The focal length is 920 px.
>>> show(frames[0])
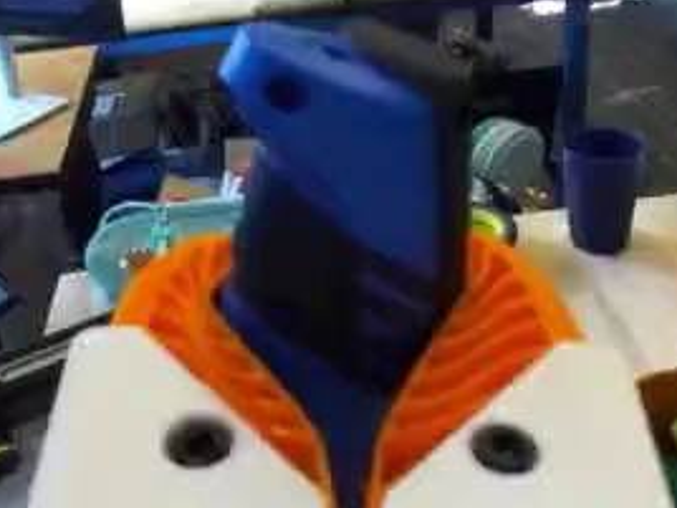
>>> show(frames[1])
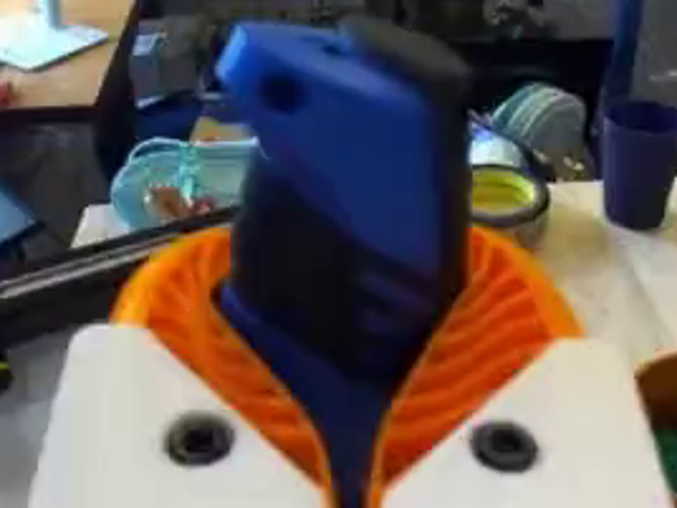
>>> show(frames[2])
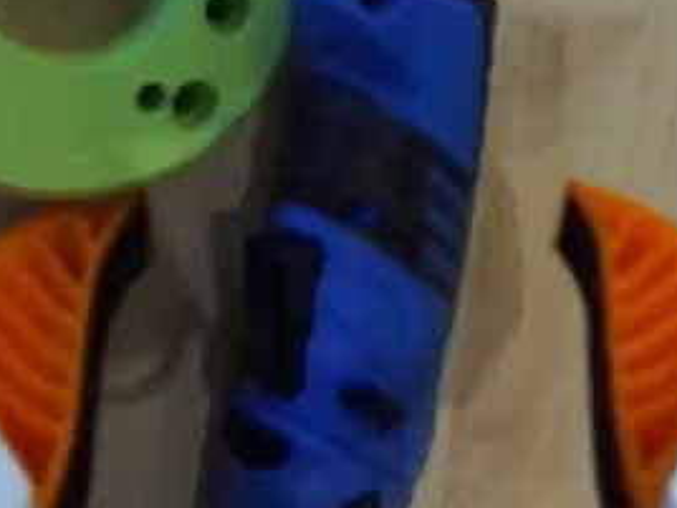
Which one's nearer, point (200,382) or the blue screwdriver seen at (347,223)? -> the blue screwdriver seen at (347,223)
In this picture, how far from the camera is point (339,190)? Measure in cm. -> ~18.0 cm
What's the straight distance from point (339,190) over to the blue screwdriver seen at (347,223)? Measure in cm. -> ~0.7 cm
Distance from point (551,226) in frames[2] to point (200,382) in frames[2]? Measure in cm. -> ~10.4 cm
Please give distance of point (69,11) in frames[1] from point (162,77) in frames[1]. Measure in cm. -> ~102.8 cm
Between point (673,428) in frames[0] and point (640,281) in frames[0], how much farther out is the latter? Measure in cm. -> ~25.9 cm
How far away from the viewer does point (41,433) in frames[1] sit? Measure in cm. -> ~27.8 cm
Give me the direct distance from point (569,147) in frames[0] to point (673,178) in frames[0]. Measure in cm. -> ~211.1 cm
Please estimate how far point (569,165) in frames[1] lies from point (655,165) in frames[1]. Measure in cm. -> ~39.9 cm
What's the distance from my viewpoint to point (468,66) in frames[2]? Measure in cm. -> ~18.0 cm
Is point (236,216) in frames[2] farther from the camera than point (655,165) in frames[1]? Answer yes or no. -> no
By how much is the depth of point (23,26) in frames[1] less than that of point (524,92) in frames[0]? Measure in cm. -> 56.9 cm
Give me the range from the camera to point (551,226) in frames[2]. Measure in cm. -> ~25.3 cm
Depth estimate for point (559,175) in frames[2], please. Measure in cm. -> ~24.9 cm
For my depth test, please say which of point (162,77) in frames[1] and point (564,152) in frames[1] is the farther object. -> point (162,77) in frames[1]
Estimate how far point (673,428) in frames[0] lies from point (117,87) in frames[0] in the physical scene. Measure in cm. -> ~257.2 cm
